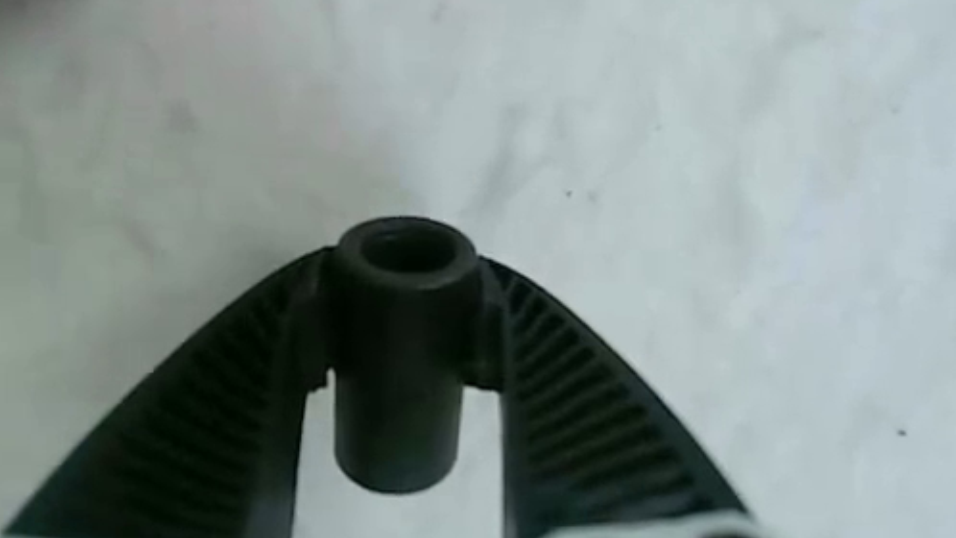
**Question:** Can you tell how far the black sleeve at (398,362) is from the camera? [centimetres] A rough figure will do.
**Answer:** 12 cm

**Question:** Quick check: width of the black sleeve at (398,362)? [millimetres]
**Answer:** 21 mm

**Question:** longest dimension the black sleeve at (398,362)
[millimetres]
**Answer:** 42 mm

